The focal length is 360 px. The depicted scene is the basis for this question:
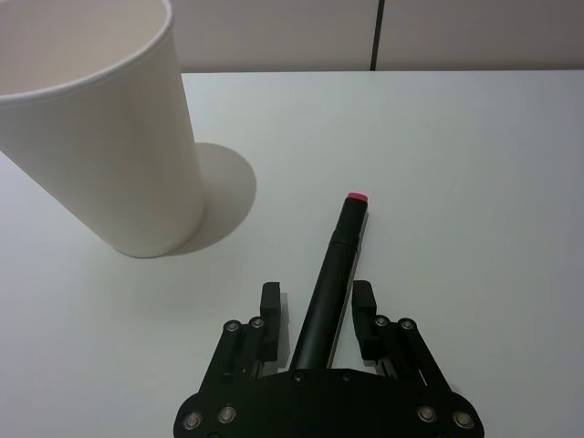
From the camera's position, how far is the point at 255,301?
0.615ft

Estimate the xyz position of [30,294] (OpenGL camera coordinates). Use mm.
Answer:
(-144, -41, -194)

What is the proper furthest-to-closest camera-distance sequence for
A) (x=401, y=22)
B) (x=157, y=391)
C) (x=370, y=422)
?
1. (x=401, y=22)
2. (x=157, y=391)
3. (x=370, y=422)

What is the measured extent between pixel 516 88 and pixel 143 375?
0.333 meters

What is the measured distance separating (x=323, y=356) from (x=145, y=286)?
4.07 inches

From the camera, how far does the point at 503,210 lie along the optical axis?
21.7cm

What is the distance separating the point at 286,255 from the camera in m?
0.203

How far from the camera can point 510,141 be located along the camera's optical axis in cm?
25.2

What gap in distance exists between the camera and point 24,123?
114 millimetres

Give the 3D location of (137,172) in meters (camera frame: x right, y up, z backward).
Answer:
(-0.066, 0.020, -0.151)

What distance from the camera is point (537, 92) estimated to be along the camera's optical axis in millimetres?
286

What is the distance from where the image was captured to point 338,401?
0.347 ft

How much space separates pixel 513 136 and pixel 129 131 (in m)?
0.252

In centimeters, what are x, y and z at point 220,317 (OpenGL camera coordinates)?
(-3.7, -5.0, -18.3)

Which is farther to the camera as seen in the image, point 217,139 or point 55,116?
point 217,139

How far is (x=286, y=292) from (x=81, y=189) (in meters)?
0.107

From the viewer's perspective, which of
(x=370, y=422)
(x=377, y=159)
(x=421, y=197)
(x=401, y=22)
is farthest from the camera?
(x=401, y=22)

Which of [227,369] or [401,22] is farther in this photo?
[401,22]

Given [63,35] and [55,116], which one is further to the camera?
[63,35]

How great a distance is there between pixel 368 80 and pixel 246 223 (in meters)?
0.172

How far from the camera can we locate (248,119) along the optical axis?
277mm

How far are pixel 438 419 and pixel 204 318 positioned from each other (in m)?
0.119

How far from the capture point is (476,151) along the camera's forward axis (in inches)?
9.76
